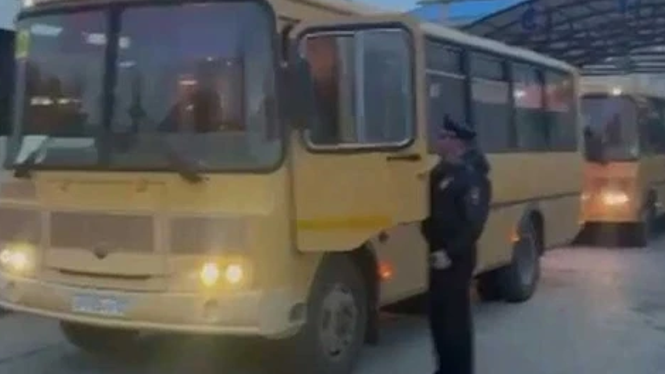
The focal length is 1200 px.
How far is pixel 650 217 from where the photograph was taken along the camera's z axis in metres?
20.5

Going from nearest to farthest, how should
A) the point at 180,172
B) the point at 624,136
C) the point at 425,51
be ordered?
1. the point at 180,172
2. the point at 425,51
3. the point at 624,136

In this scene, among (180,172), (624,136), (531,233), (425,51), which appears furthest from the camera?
(624,136)

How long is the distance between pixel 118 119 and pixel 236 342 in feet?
8.37

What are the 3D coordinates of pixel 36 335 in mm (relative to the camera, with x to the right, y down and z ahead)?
(-2629, 1312, 10585)

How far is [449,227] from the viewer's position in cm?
795

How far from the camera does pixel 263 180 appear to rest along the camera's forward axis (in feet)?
25.1

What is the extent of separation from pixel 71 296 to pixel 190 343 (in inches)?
84.8

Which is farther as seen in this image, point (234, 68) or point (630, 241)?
point (630, 241)

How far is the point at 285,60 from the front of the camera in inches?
310

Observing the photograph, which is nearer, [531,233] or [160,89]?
[160,89]

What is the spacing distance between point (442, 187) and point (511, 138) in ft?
15.0

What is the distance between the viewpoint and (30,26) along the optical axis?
8.64 meters

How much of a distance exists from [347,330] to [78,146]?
2.32 m

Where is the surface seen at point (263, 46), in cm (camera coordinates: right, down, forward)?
(-45, -92, 787)

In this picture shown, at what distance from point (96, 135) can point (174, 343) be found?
2547mm

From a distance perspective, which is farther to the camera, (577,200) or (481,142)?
(577,200)

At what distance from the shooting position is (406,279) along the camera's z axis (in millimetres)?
9572

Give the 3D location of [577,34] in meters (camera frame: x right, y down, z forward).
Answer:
(5.76, -3.57, 28.31)

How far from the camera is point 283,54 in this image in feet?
25.9

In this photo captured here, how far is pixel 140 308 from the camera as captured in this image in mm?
7774

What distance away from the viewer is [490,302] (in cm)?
1312

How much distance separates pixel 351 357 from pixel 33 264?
237 centimetres
